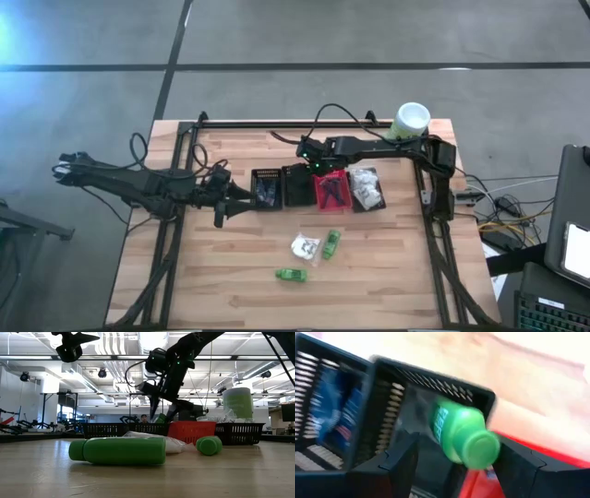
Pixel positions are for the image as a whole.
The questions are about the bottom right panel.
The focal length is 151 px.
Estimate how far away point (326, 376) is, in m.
0.186
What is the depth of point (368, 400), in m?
0.141
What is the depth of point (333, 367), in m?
0.189
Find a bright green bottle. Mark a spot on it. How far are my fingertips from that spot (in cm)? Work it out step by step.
Where the fingertips would meet: at (456, 440), depth ≈ 10.9 cm
Bright green bottle: at (463, 435), depth ≈ 8.3 cm
Forward = object depth - fingertip depth = 8.3 - 10.9 = -2.6 cm
Right of the fingertips ≈ 0.1 cm
Down from the fingertips ≈ -0.7 cm
Distance = √(forward² + right² + down²) = √((-2.6)² + 0.1² + (-0.7)²) = 2.7 cm
